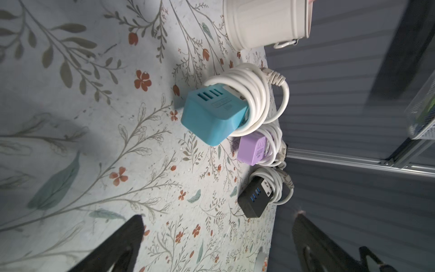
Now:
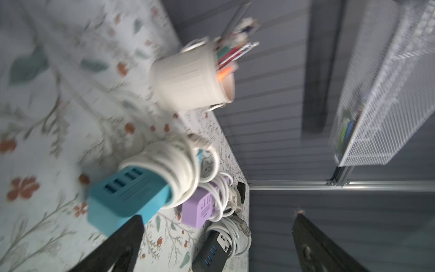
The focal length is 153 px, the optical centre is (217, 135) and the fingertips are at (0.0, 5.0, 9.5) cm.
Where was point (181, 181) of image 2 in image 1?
[258, 107]
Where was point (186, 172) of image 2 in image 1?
[261, 101]
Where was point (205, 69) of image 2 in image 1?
out of view
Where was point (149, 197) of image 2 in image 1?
[234, 112]
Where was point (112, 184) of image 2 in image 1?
[203, 95]
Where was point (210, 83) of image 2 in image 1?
[293, 7]
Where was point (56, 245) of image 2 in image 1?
[161, 137]
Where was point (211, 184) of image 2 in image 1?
[266, 130]
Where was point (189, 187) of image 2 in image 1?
[259, 118]
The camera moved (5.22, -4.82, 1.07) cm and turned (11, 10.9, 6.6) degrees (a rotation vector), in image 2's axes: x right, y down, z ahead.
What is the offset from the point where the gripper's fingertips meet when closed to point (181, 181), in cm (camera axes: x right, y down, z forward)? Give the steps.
In image 1: (258, 107)
Lens distortion: small, but non-square pixels can throw off triangulation
Depth ≈ 17.6 cm
Right of the camera ≈ -4.1 cm
Down from the camera ≈ 4.9 cm
From the fingertips = (right, down, depth) - fingertips = (-4.1, 4.9, 17.6) - (0.0, 5.0, 9.5) = (-4.1, -0.1, 8.1) cm
Would the fingertips close on that exact spot? no
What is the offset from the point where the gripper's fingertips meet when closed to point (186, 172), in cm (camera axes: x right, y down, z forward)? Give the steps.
In image 1: (261, 101)
Lens distortion: small, but non-square pixels can throw off triangulation
Depth ≈ 18.6 cm
Right of the camera ≈ -3.7 cm
Down from the camera ≈ 4.2 cm
From the fingertips = (right, down, depth) - fingertips = (-3.7, 4.2, 18.6) - (0.0, 5.0, 9.5) = (-3.7, -0.8, 9.1) cm
Would the fingertips close on that exact spot? no
